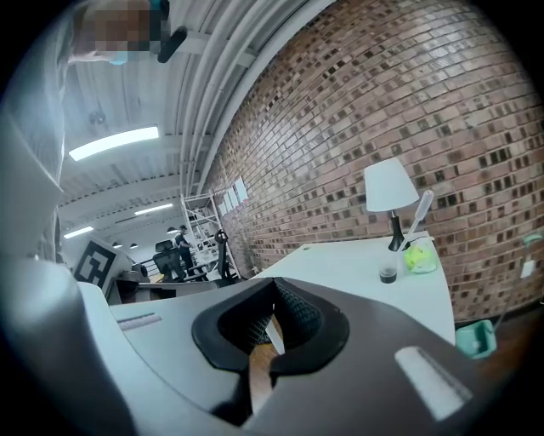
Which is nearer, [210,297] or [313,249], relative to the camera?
[210,297]

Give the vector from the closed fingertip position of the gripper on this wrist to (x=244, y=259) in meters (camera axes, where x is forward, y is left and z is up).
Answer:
(1.966, 0.490, -0.710)

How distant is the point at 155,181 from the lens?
261.6cm

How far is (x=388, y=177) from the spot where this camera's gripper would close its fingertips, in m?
0.500

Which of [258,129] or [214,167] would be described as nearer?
[258,129]

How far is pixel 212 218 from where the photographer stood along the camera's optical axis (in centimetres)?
265.7

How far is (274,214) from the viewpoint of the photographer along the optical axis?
1.214 metres

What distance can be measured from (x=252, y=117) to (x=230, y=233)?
1854 millimetres

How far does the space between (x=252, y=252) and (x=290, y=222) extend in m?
0.934

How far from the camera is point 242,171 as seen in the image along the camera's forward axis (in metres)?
1.465

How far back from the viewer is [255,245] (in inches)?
65.09

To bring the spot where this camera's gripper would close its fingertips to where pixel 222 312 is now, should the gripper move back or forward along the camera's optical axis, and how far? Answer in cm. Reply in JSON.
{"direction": "back", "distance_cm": 5.5}

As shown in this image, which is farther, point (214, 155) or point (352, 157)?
point (214, 155)

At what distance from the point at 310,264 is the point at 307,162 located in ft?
2.113

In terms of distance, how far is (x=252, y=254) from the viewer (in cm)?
179.7

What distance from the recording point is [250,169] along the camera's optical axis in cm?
133.2

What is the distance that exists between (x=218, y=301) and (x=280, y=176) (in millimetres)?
1051

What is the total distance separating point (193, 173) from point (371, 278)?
3427mm

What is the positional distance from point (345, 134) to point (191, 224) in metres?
2.755

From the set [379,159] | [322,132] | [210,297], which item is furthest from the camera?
[322,132]

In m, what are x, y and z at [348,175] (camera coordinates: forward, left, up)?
(0.647, -0.418, 0.216)

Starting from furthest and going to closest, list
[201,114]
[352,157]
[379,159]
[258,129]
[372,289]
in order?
[201,114] → [258,129] → [352,157] → [379,159] → [372,289]

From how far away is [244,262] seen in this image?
2111mm

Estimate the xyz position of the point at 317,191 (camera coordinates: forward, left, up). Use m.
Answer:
(0.821, -0.291, 0.154)

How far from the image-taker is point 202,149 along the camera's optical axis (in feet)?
6.950

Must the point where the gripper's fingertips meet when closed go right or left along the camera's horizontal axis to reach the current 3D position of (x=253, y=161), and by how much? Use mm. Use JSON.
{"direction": "left", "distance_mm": 199}

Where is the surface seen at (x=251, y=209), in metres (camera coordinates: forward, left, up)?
(1.508, 0.269, 0.052)
